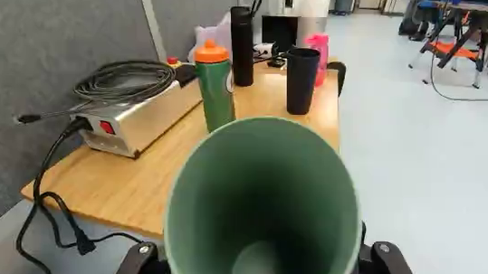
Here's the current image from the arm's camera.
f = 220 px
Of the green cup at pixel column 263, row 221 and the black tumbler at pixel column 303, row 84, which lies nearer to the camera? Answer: green cup
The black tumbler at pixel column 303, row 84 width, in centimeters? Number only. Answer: 7.6
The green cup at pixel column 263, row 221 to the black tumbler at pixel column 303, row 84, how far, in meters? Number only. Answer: 0.462
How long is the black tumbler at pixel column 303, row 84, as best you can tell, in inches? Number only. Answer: 7.0
